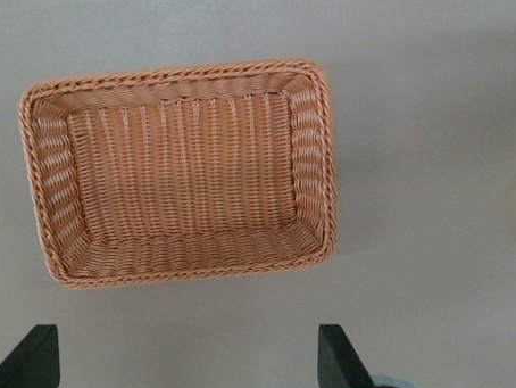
- Which way should the end effector shift to line up with the brown basket @ column 322, row 164, left or right?
- Right
- gripper pushed 80 centimetres where it points... still short of the brown basket @ column 322, row 164? Write 1 for yes and 0 for no.
- 0
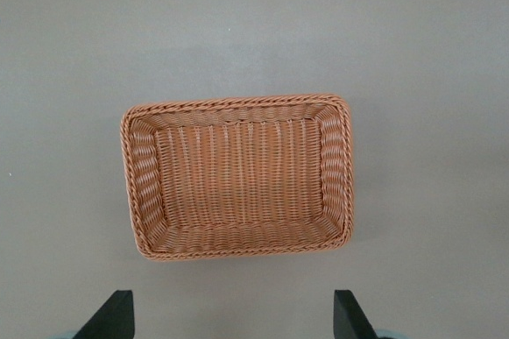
- Which way should the end effector shift to line up with the brown basket @ column 135, row 209, left or right?
- Left
- gripper pushed 20 centimetres where it points... still short of the brown basket @ column 135, row 209? Write 1 for yes and 0 for no.
- 1
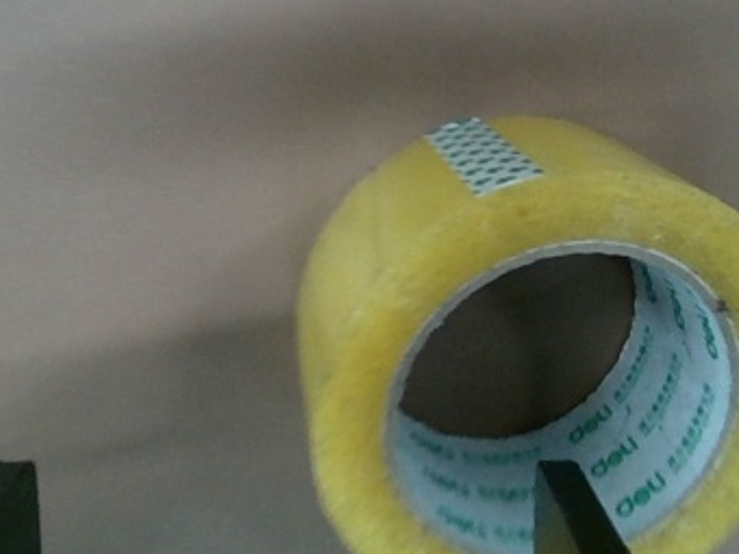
- Which way should the end effector shift to line up with the tape @ column 357, row 350, left or right?
- Right
